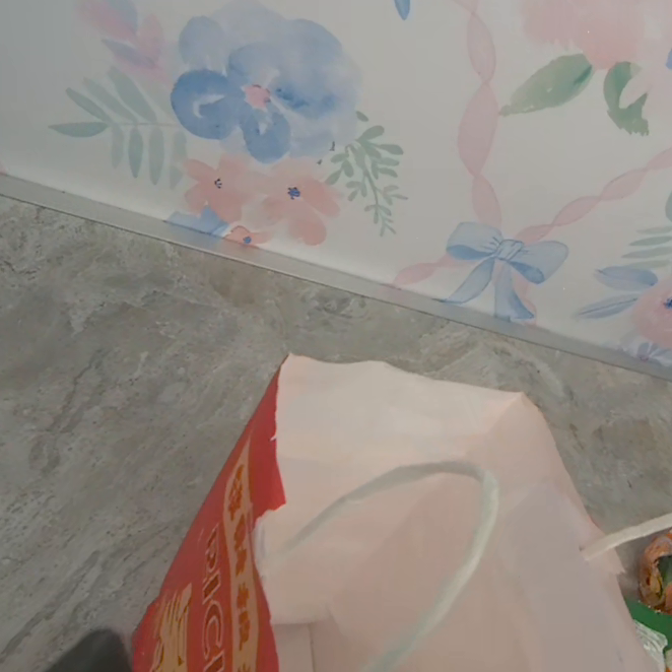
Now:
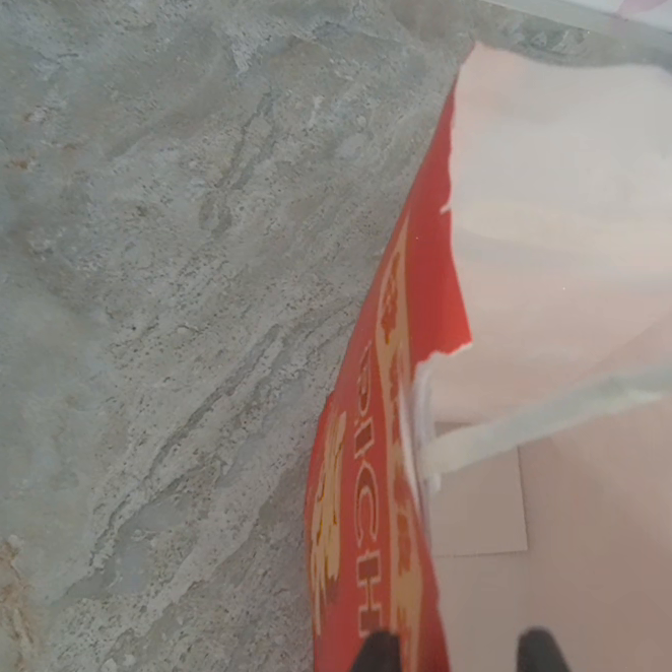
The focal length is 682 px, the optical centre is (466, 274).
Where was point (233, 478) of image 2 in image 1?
out of view
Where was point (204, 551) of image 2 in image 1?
out of view
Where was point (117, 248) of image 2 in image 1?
out of view
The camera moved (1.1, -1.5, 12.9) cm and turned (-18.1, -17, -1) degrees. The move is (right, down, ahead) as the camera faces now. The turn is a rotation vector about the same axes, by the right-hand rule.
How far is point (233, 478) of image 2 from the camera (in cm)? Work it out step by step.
Same point in image 1: out of view, so can't triangulate
Depth by eye ≈ 33.2 cm
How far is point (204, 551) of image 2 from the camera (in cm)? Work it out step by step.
Same point in image 1: out of view, so can't triangulate
Depth by eye ≈ 31.6 cm
